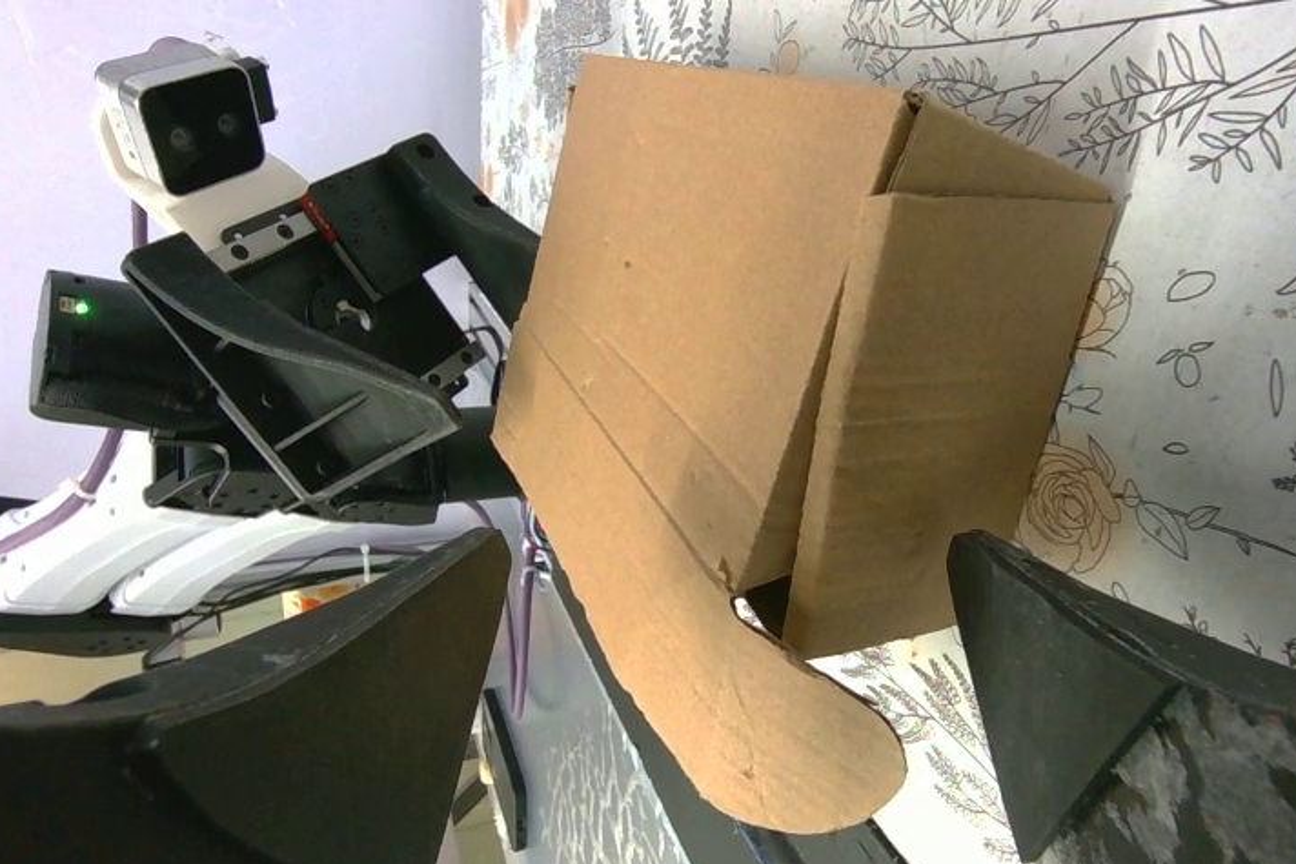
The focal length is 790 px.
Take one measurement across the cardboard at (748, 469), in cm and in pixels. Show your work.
Physical span ≈ 13.6 cm
Edges: (666, 739), (865, 85)
Apparent span = √((865 - 666)² + (739 - 85)²) = 684 px
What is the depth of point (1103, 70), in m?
0.142
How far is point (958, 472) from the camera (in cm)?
14.8
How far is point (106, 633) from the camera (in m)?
0.523
